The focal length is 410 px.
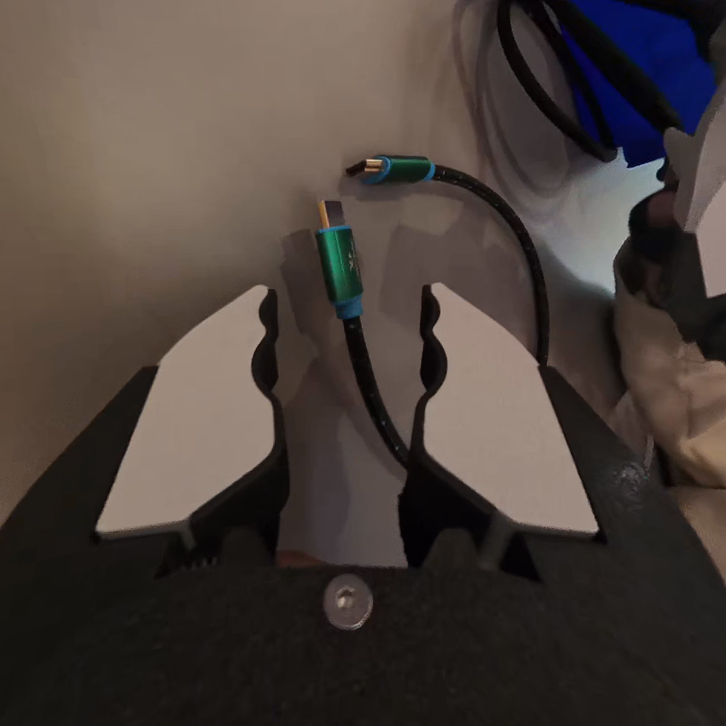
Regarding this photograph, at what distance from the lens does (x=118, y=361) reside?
11.8cm

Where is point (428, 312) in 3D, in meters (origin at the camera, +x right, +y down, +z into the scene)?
(0.019, -0.016, 0.115)

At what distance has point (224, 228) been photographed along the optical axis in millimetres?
136

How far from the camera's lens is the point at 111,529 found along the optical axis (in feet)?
0.205

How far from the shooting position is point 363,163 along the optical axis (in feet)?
0.515

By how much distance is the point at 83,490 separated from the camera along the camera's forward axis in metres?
0.067

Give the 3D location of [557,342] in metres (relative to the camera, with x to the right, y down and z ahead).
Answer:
(0.135, -0.017, 0.285)

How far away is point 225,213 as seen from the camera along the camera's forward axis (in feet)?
0.443

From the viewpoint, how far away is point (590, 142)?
0.272 meters

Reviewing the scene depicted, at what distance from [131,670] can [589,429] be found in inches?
3.05

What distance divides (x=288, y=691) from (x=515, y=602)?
27mm

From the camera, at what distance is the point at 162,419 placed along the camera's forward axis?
0.079m

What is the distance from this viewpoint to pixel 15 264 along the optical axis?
0.102 m

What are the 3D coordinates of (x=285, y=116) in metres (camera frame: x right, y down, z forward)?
(-0.030, -0.097, 0.147)
